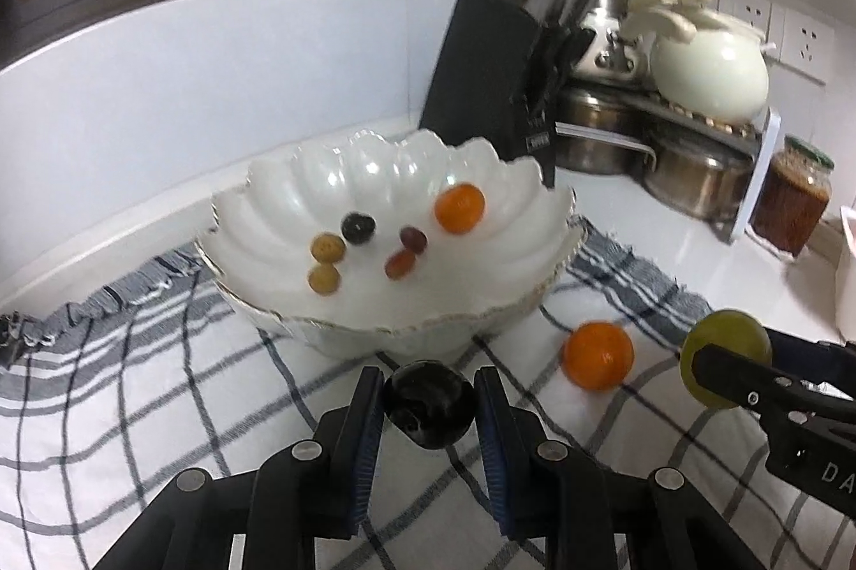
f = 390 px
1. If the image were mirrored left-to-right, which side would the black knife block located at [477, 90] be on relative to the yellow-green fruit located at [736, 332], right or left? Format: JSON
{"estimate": "right"}
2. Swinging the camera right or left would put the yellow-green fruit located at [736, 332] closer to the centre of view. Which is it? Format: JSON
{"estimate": "right"}
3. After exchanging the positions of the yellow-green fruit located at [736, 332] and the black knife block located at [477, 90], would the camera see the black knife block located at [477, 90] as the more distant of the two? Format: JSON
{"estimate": "no"}
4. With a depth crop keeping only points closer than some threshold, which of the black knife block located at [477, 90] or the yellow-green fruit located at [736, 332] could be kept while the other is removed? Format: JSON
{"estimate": "the yellow-green fruit"}
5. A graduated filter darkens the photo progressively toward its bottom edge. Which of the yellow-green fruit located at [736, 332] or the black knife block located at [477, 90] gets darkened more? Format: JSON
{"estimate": "the yellow-green fruit"}
